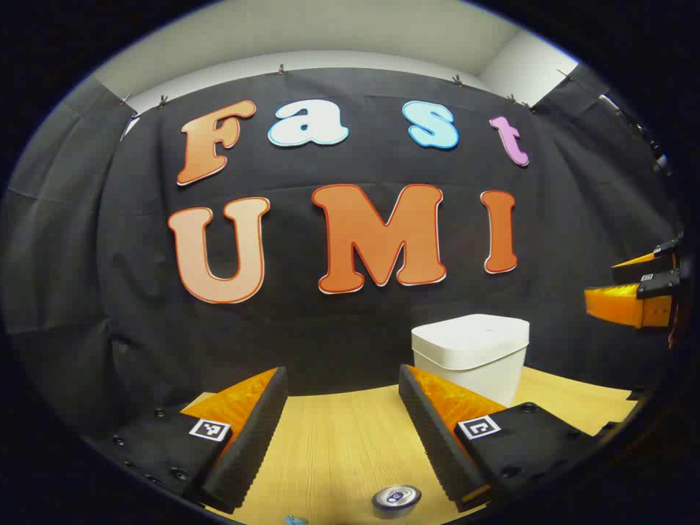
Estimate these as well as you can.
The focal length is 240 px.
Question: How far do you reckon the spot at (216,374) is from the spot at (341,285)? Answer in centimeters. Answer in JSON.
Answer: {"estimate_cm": 49.4}

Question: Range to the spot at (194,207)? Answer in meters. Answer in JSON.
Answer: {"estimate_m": 0.519}

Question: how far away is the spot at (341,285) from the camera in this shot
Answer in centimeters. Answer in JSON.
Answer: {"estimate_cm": 54.4}

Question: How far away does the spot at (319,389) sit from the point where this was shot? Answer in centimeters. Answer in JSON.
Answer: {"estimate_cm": 56.0}

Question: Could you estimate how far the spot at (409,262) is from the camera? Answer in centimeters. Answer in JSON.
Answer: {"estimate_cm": 55.3}

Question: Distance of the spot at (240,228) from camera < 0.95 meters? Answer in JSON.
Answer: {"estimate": true}

